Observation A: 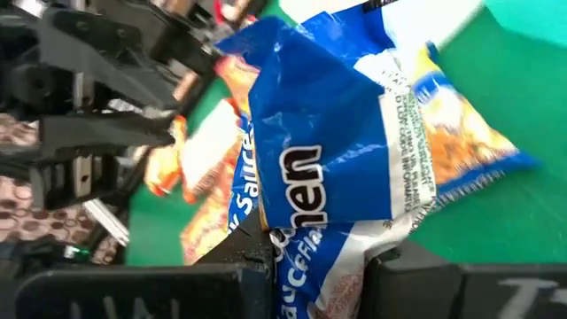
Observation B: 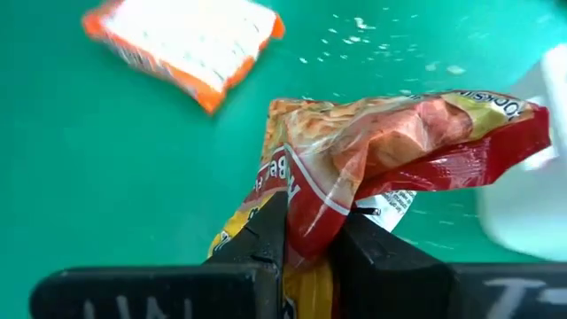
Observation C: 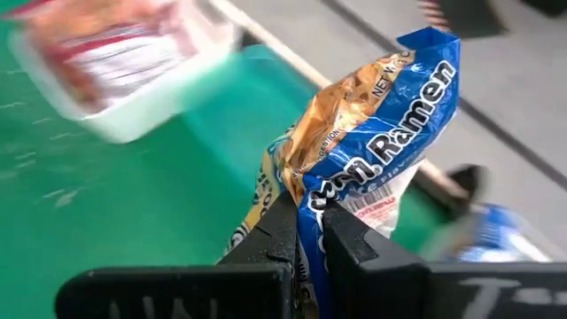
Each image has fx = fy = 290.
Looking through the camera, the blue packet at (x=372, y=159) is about 9.1 cm away.
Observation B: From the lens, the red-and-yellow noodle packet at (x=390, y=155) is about 7.6 cm away.
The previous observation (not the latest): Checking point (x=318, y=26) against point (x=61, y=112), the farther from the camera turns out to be point (x=318, y=26).
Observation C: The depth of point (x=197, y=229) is 31.8 cm.
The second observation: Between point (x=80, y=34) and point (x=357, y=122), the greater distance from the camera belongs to point (x=80, y=34).
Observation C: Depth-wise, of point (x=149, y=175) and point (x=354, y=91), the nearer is point (x=354, y=91).
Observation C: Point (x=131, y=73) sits 27.6 cm from the camera.
